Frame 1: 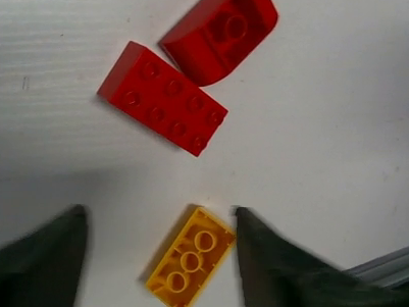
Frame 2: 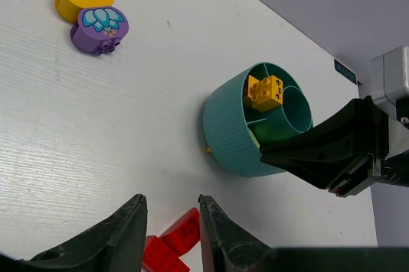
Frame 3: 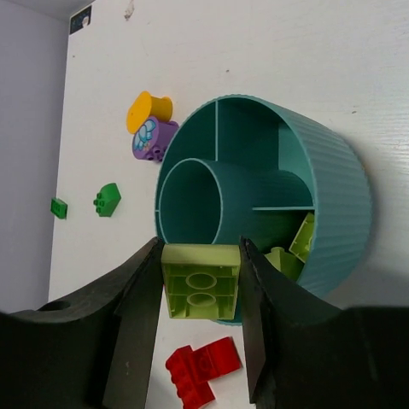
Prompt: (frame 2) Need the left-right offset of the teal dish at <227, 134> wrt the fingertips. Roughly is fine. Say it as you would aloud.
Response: Right six centimetres.

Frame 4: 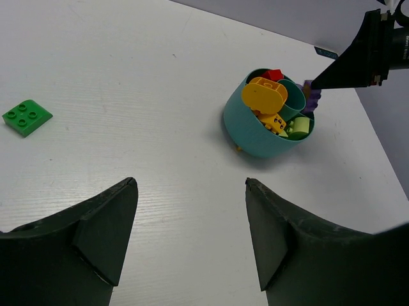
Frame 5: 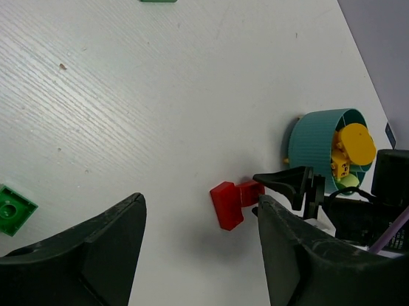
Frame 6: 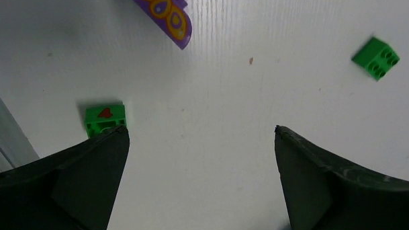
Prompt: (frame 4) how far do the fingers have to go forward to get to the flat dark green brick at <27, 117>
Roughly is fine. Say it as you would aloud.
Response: Sixteen centimetres.

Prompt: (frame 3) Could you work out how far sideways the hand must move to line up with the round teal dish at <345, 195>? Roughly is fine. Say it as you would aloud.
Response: Right eight centimetres.

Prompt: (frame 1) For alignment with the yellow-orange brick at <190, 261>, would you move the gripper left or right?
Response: Right.

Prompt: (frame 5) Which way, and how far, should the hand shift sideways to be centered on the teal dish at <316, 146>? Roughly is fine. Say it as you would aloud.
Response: Right seventeen centimetres.

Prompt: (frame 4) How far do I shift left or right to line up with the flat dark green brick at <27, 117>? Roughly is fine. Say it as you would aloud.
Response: Left twenty-two centimetres.

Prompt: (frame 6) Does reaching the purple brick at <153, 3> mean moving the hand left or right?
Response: Left.

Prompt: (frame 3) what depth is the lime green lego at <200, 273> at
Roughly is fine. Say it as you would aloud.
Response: Fourteen centimetres.

